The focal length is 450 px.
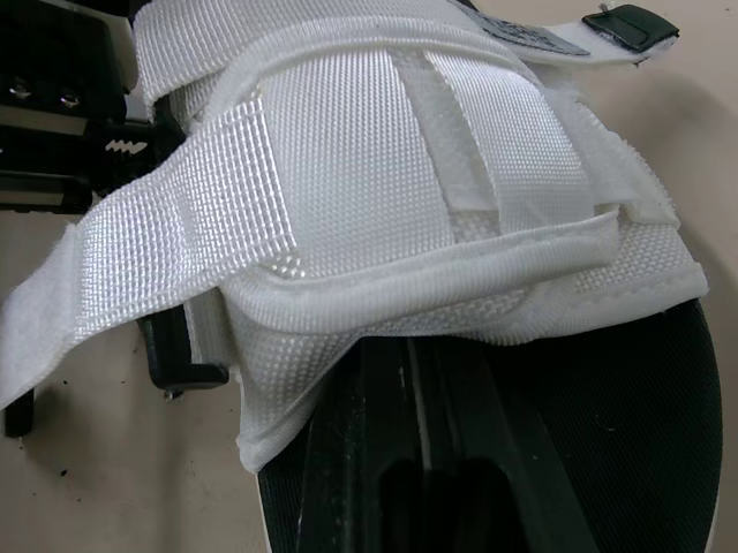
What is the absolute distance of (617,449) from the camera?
0.080 metres

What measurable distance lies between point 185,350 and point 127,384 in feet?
0.232

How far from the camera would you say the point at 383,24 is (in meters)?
0.075

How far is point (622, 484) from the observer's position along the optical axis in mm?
79

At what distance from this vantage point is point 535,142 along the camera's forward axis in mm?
76

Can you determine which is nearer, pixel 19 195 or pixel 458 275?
pixel 458 275

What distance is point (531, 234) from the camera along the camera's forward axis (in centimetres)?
6.8

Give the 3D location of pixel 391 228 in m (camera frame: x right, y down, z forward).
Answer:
(0.003, -0.007, 0.065)

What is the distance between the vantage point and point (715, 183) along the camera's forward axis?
12.0 centimetres

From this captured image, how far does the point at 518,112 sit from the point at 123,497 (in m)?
0.124

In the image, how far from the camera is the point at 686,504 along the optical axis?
0.078 m

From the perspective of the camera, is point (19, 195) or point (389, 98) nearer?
point (389, 98)

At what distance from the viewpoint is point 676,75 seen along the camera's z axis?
142 millimetres

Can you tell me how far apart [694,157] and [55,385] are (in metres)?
0.194

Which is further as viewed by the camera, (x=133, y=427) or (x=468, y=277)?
(x=133, y=427)

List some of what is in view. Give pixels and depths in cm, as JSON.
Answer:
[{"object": "white straps", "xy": [381, 184], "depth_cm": 6.7}]

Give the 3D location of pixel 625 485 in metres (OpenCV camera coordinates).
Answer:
(0.045, 0.037, 0.079)
